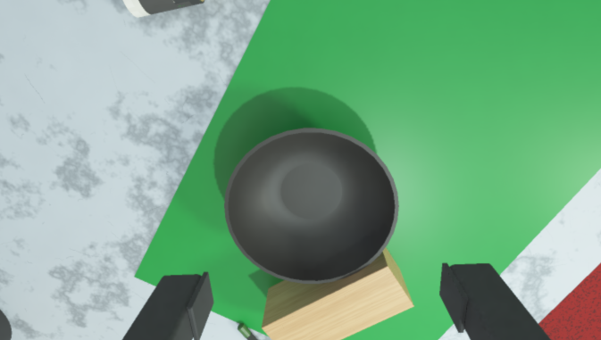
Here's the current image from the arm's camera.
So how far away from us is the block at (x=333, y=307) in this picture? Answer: Close to 28 centimeters.
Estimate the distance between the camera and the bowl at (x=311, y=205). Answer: Around 30 centimeters.
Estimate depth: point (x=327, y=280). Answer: It's about 28 centimeters away.
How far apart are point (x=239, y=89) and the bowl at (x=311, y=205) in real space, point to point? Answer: The distance is about 12 centimeters.
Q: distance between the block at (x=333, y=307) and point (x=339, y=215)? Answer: roughly 8 centimeters
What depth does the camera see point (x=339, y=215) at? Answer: That's 30 centimeters.
